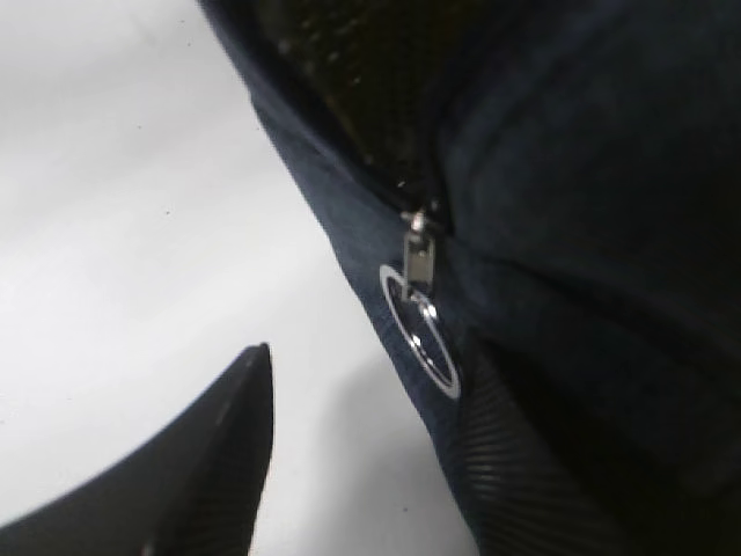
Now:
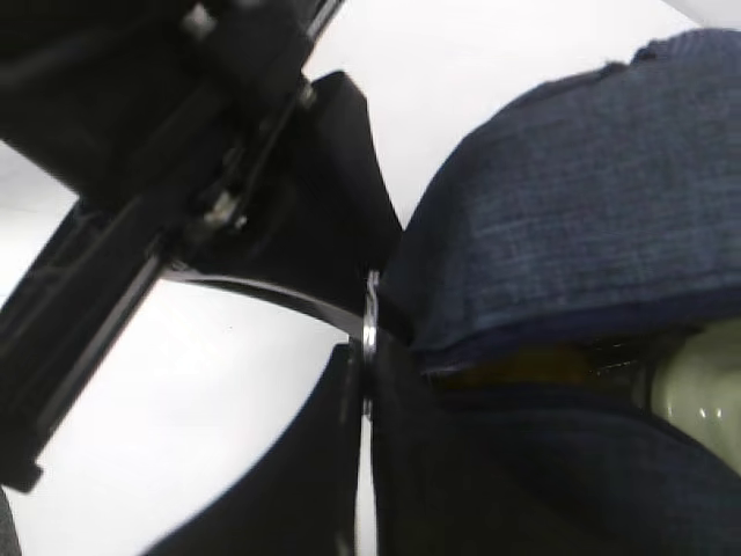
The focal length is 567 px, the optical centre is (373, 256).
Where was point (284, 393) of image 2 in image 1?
[233, 302]
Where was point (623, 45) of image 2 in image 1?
out of view
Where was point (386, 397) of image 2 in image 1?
on the gripper
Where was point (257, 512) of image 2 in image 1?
on the gripper
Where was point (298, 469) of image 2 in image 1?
on the gripper
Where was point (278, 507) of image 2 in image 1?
on the gripper
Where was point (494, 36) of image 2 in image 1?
out of view
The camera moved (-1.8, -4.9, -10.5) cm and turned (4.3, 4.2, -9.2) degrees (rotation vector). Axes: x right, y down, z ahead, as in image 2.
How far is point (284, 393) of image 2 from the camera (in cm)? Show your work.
Match in image 1: (233, 302)
Lens distortion: small
Without the rotation = (233, 302) rotated by (-4.3, -4.2, 9.2) degrees = (178, 319)
Parallax in x = 178 − 284 = -106 px
Pixels from centre = 178 − 373 = -195 px
Depth = (focal length × move right − pixels from centre × move ahead) ÷ parallax = (567 × (-1.8) − (-195) × (-10.5)) ÷ (-106) = (-1020.6 − 2047.5) ÷ (-106) = -3068.1 ÷ (-106) = 28.9 cm
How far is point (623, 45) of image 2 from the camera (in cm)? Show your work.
Match in image 1: out of view, so can't triangulate
Depth ≈ 47.3 cm
